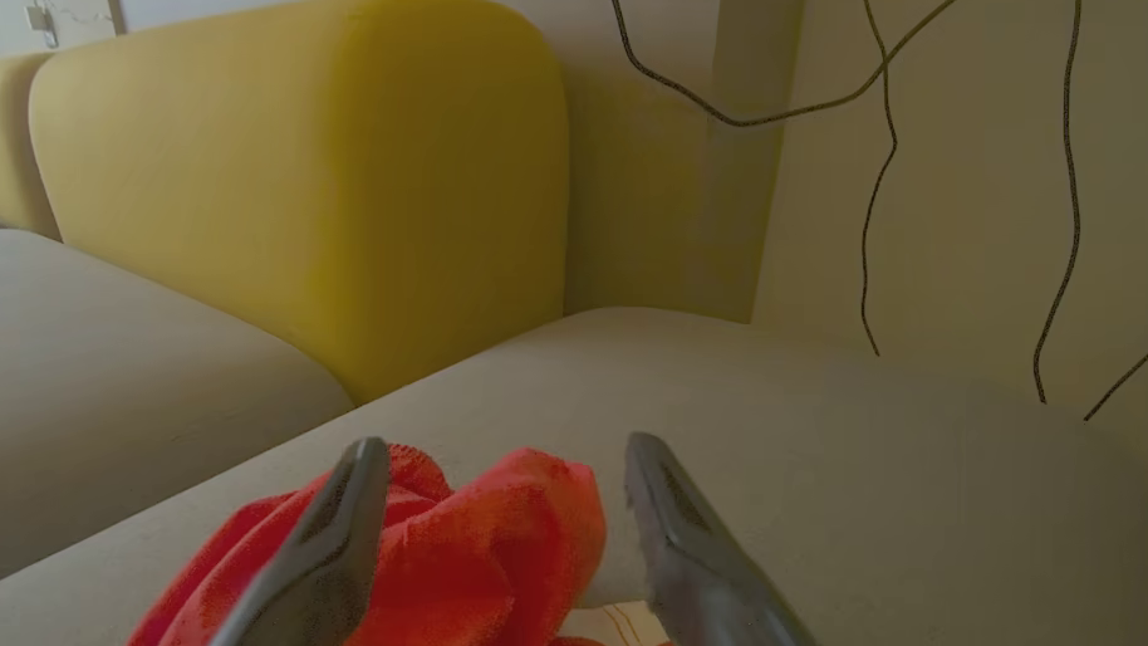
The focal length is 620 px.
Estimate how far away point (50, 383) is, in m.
0.547
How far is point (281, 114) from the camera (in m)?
0.599
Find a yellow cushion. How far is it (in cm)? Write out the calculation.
Location: (304, 152)
Edges: (278, 6), (348, 392)
Size in pixels = sqrt((348 - 278)^2 + (392 - 6)^2) = 392 px
True size: about 40.6 cm
Distance = focal length * true size / size in pixels = 620 * 40.6 / 392 = 64.2 cm
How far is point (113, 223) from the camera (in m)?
0.954
